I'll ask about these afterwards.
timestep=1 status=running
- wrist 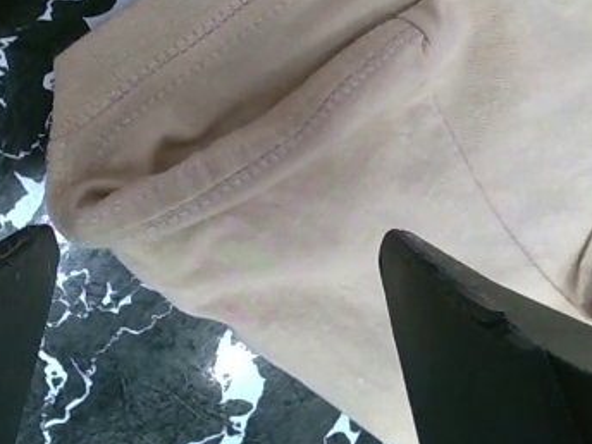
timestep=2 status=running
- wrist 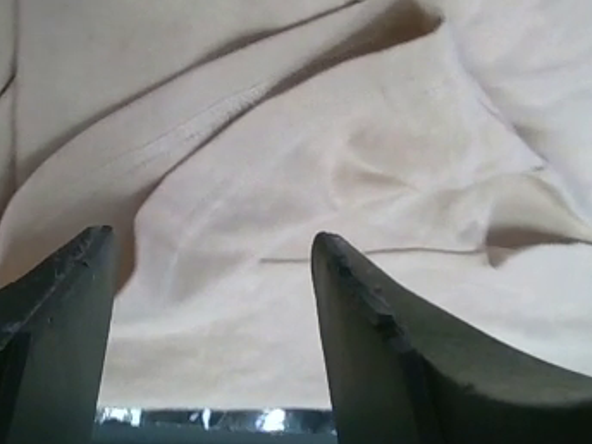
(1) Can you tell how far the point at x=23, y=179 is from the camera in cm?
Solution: 19.9 cm
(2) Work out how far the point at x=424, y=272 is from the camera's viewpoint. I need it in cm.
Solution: 30.9 cm
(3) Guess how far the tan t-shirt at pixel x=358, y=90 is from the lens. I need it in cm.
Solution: 24.2 cm
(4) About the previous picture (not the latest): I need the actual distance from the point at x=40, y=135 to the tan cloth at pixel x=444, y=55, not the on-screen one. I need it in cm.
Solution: 10.9 cm
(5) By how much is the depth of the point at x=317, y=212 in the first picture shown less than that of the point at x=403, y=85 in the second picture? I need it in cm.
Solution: 6.8 cm
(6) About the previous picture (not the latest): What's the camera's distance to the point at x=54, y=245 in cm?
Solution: 15.7 cm
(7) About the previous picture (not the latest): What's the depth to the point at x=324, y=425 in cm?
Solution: 23.4 cm
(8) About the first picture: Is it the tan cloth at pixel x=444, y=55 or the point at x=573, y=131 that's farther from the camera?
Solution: the point at x=573, y=131
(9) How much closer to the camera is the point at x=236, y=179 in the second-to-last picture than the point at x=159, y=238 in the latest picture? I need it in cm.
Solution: 7.1 cm
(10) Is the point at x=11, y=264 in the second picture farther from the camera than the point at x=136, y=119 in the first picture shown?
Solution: yes
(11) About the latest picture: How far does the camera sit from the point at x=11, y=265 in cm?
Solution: 21.0 cm
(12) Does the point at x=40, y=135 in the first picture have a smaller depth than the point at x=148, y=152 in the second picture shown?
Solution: yes
